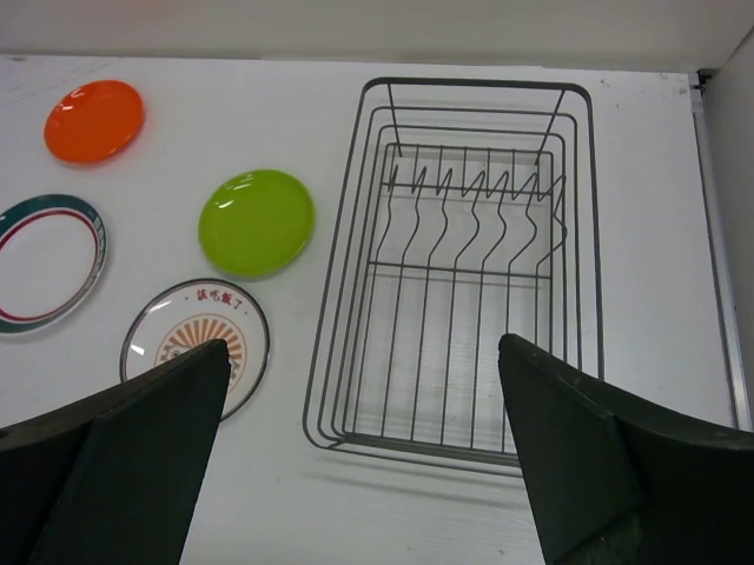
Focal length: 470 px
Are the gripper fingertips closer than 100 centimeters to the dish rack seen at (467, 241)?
Yes
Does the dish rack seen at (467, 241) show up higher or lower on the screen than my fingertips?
Higher
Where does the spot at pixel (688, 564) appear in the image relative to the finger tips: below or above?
Below
